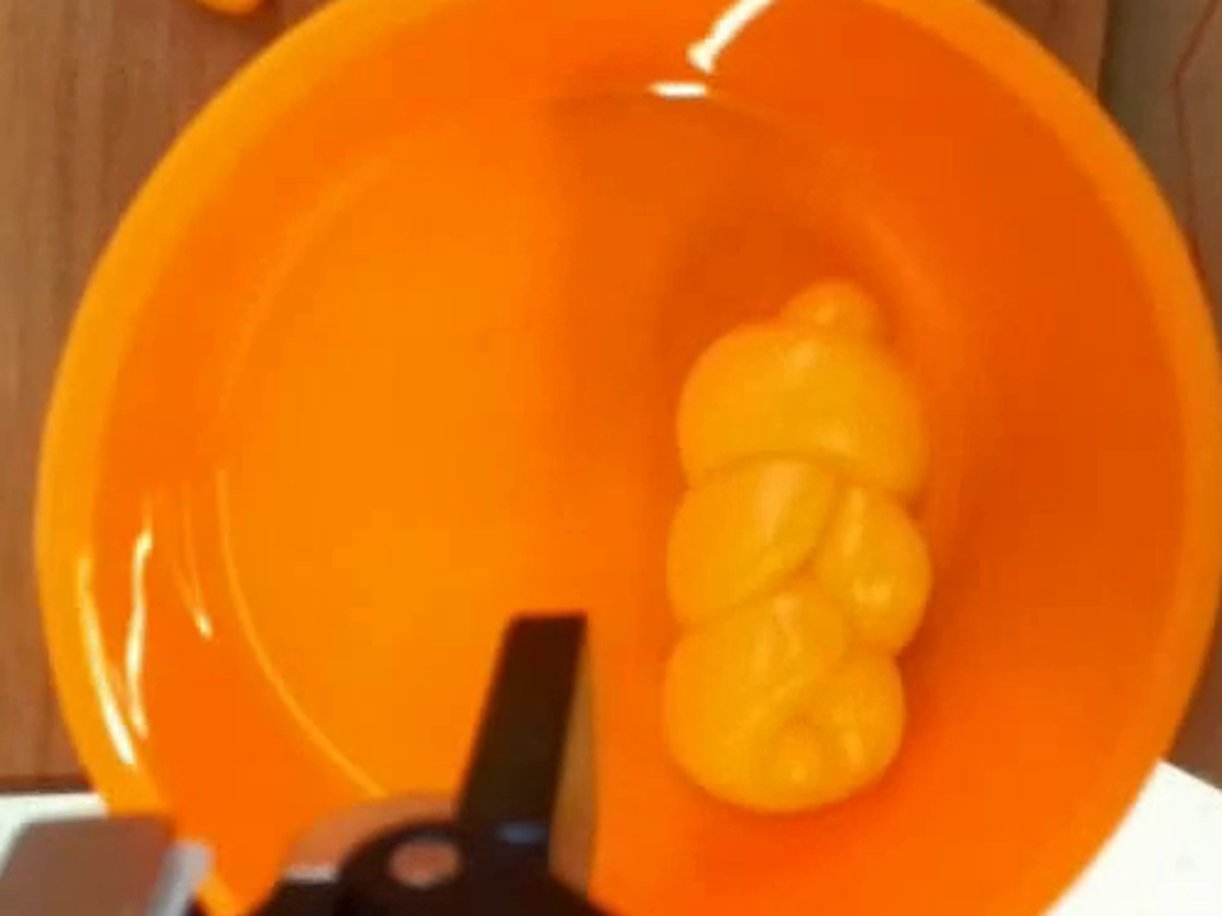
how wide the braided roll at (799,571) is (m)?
0.04 m
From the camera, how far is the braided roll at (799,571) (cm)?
26 cm
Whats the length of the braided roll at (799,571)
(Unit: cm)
8 cm
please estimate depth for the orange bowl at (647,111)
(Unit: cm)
27 cm
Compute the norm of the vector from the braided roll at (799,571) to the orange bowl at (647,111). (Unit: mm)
73 mm
